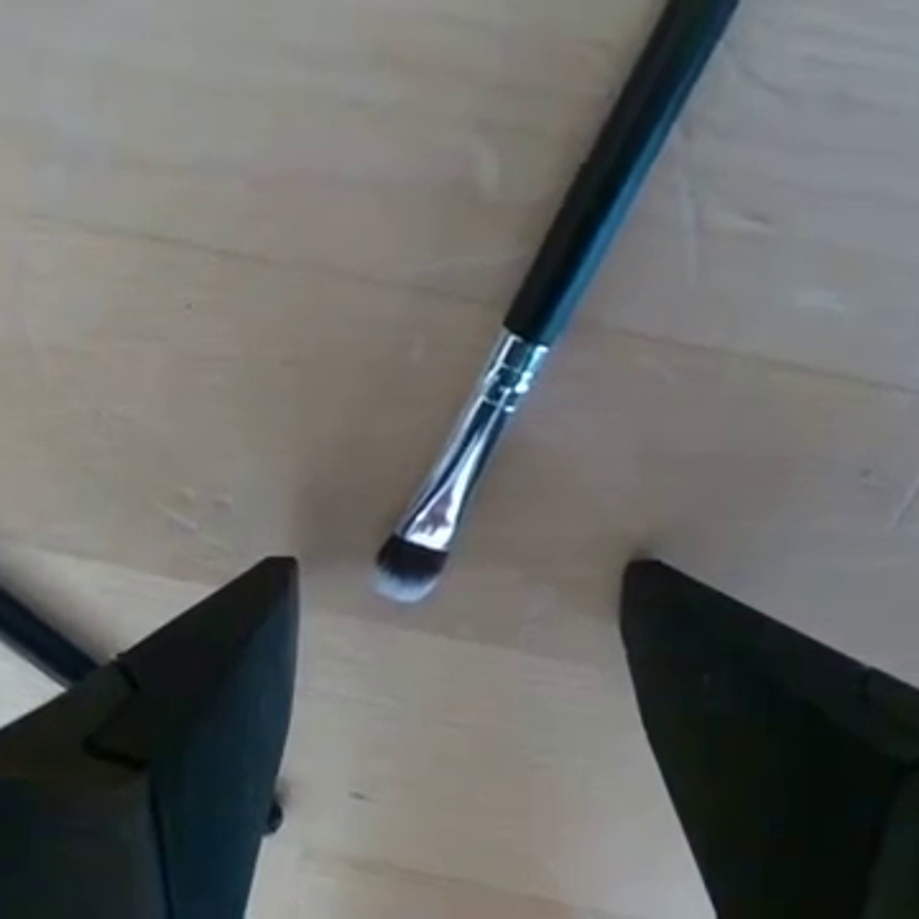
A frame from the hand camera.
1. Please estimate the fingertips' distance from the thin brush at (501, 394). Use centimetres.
Around 2.8 centimetres, I'd say.
